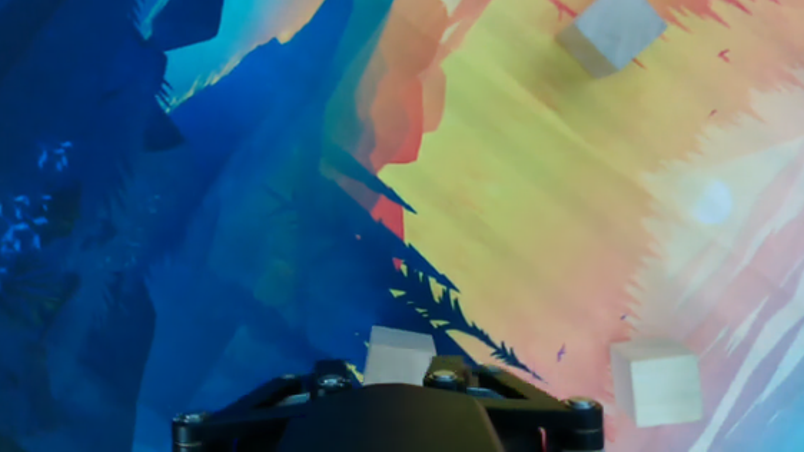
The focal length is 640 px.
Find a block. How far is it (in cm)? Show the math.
Location: (654, 365)
Edge pixels: (613, 386), (699, 376)
Size in the image = sqrt((699 - 613)^2 + (386 - 376)^2) = 87 px
True size: about 3.8 cm
Distance = focal length * true size / size in the image = 640 * 3.8 / 87 = 28.0 cm
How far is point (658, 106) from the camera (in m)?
0.310
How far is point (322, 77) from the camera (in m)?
0.307
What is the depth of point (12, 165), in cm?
30.8
